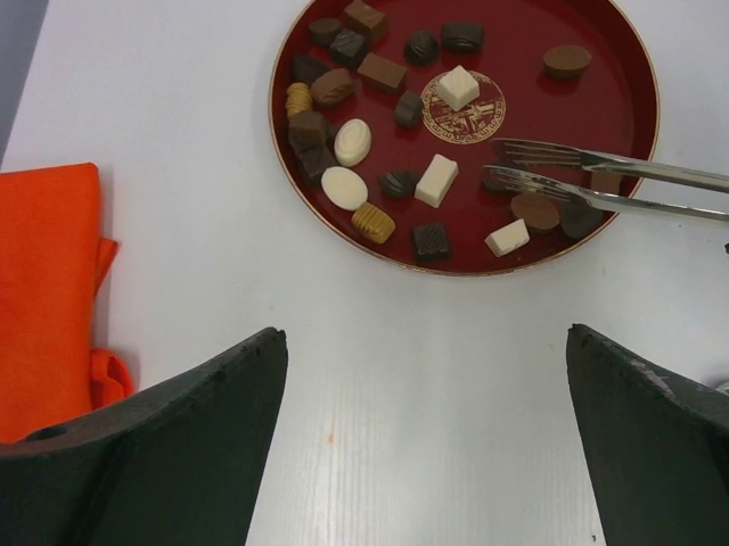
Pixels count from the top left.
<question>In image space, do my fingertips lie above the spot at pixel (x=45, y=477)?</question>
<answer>yes</answer>
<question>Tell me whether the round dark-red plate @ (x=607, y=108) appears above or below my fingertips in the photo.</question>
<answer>above</answer>
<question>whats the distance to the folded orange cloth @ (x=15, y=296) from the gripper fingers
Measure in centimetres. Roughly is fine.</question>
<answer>35</answer>
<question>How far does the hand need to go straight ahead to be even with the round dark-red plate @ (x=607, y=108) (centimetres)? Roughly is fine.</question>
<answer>28</answer>
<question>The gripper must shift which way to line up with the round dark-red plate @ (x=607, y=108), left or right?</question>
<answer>right</answer>
